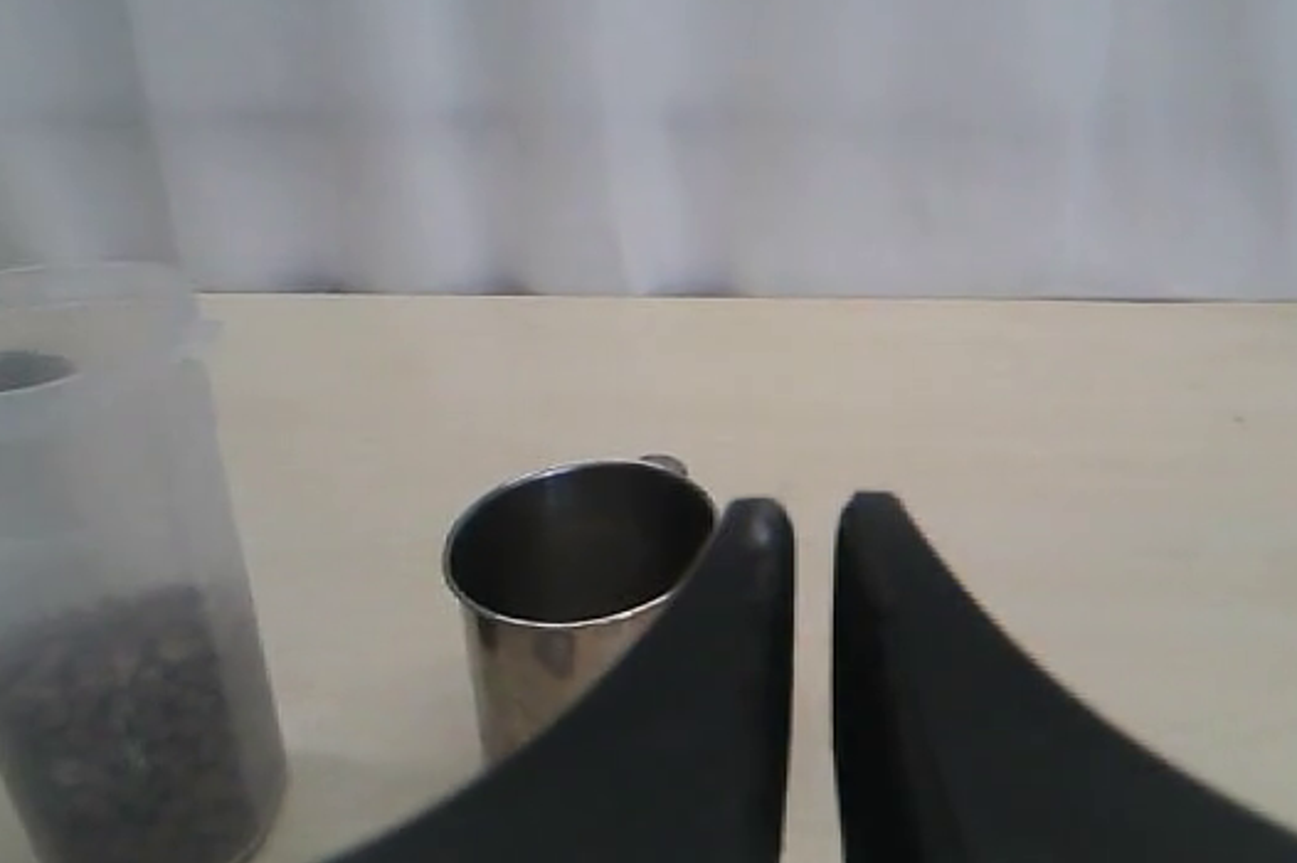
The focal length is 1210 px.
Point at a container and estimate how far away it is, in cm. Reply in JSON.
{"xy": [112, 602], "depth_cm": 31.5}
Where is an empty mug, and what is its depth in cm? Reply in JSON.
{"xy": [556, 573], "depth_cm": 40.9}
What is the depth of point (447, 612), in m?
0.484
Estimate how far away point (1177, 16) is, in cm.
68.0
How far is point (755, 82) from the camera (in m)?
0.708
